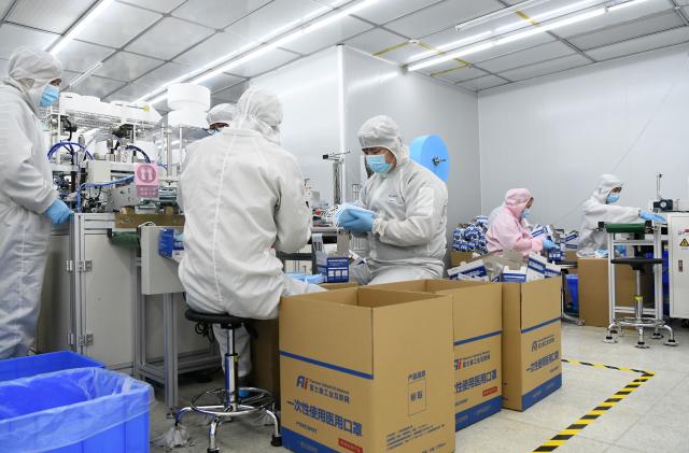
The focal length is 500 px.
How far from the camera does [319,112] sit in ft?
18.1

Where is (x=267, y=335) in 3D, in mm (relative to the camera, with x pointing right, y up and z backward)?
(-319, -450, -2076)

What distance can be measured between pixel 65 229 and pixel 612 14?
4.81 m

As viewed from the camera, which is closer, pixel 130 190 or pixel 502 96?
pixel 130 190

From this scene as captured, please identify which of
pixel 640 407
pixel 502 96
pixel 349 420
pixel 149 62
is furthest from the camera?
pixel 502 96

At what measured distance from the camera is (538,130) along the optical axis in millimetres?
6379

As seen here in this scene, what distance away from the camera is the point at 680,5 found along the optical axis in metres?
4.48

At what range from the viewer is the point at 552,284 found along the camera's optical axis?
230cm

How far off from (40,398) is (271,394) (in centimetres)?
87

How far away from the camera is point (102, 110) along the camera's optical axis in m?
3.43

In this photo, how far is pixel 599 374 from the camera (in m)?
2.67

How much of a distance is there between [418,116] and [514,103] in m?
1.48

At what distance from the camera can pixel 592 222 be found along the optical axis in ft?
15.5

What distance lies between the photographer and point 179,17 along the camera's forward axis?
4.43 m

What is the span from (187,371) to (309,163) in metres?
3.54

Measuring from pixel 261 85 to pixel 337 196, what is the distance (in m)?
2.08

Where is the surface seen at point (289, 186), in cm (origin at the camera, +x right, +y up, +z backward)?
(-19, 14, -173)

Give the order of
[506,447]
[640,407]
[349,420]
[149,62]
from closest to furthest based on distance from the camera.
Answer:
[349,420]
[506,447]
[640,407]
[149,62]

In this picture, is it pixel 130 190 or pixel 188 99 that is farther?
pixel 188 99

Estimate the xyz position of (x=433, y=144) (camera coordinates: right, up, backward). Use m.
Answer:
(0.93, 0.86, -5.26)

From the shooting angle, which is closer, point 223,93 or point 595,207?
point 595,207

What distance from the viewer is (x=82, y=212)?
98.1 inches

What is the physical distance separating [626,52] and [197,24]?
4.58 metres
